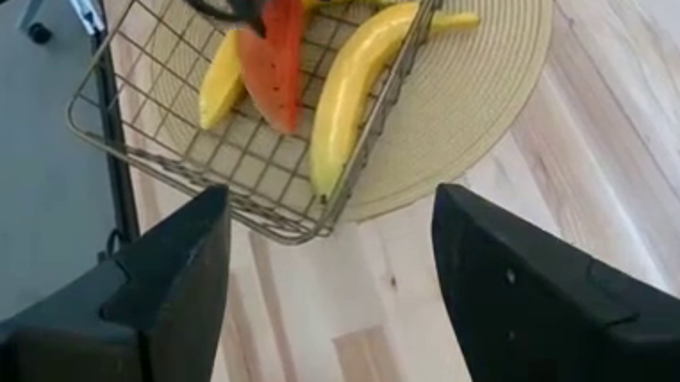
how far forward must the claw go to be level with the red wedge slice at (279,43)
Answer in a sentence.

The forward offset of the red wedge slice at (279,43) from the gripper's fingertips along the approach axis is 13.7 inches.

In order to align with the red wedge slice at (279,43), should the arm translate left or right? Answer in a sentence.

Aligning the TCP with the red wedge slice at (279,43) requires a shift to the left.

